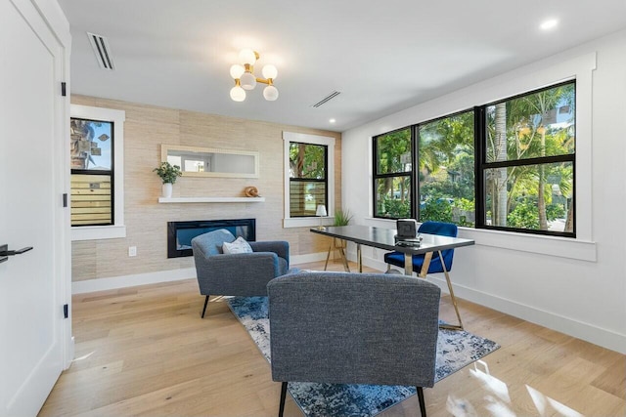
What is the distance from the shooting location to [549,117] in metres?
2.65

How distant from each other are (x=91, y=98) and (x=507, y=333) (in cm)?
513

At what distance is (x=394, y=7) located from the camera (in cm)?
191

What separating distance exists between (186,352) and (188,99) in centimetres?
290

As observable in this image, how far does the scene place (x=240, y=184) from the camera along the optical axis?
448 cm

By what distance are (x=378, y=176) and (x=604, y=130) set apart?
273 centimetres

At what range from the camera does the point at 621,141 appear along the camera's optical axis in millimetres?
2150

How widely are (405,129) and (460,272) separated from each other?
2.10 meters

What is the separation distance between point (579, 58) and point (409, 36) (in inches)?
56.8

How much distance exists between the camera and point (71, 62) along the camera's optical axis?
104 inches

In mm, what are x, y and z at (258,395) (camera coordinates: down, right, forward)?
(1105, -321, 1699)

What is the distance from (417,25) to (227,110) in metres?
2.79

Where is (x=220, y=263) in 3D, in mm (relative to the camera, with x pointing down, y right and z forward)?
(506, -855, 2656)

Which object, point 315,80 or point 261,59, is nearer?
point 261,59

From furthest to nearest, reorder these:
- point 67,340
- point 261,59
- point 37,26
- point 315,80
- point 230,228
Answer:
point 230,228
point 315,80
point 261,59
point 67,340
point 37,26

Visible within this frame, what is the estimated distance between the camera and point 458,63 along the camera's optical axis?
2697 mm

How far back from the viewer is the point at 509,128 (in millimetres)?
2965

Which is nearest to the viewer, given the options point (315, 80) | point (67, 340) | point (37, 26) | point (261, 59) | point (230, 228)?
point (37, 26)

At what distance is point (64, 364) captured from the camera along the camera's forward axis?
1.93 m

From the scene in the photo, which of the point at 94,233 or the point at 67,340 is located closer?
the point at 67,340

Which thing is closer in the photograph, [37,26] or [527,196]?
[37,26]

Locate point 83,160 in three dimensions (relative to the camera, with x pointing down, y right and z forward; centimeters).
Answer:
(-59, -284, 356)

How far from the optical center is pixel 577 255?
7.83 feet
